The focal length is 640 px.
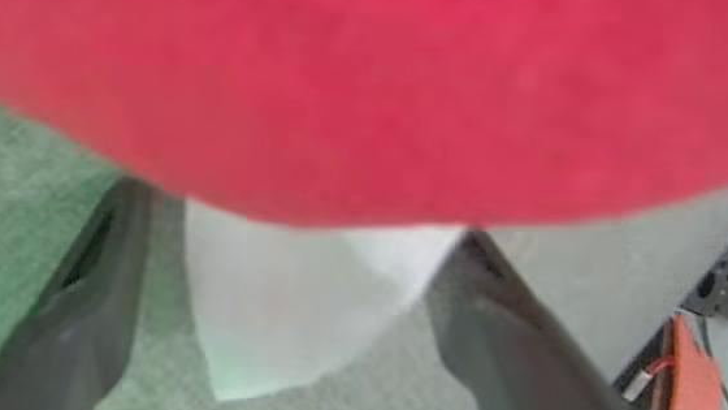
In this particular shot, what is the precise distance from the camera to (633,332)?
202mm

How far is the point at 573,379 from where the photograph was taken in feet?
0.234

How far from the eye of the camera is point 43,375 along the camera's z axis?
2.77 inches

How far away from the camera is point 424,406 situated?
0.538 feet

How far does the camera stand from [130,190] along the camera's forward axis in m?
0.097

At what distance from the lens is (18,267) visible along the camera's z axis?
0.099m

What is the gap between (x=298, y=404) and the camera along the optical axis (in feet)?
0.466

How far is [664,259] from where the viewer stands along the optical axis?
198mm
